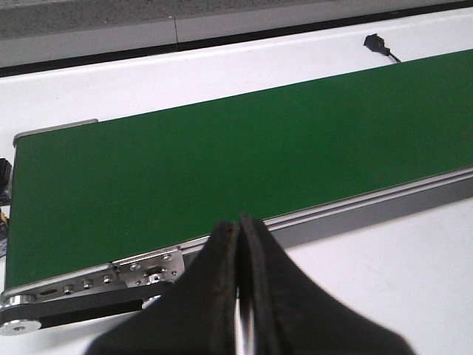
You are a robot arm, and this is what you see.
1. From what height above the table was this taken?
337 millimetres
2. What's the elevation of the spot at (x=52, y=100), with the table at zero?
0 millimetres
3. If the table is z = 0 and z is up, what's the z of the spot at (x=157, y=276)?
45 millimetres
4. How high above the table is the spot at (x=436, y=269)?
0 millimetres
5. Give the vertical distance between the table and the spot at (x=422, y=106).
70 millimetres
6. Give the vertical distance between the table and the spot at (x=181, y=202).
69 millimetres
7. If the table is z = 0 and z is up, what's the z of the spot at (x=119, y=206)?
69 millimetres
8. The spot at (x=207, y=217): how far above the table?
69 millimetres
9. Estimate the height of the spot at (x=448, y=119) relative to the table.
70 millimetres
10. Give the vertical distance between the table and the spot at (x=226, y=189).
69 millimetres
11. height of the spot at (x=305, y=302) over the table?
267 millimetres
